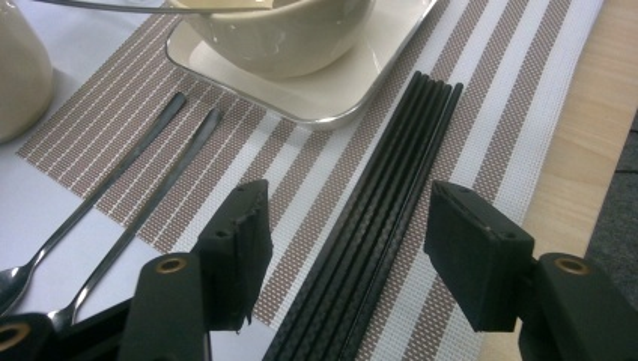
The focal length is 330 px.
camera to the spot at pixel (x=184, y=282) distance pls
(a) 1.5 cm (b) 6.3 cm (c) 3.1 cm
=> (b)
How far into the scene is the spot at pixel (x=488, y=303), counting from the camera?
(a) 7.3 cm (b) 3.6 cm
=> (a)
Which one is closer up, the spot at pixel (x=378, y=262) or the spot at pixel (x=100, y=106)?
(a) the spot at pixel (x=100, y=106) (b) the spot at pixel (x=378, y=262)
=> (b)
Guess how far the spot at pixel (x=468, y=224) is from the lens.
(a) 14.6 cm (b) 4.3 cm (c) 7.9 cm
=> (c)
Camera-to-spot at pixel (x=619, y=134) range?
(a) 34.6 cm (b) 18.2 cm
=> (b)
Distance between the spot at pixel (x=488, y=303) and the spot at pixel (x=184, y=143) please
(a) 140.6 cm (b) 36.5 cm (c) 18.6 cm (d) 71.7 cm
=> (c)
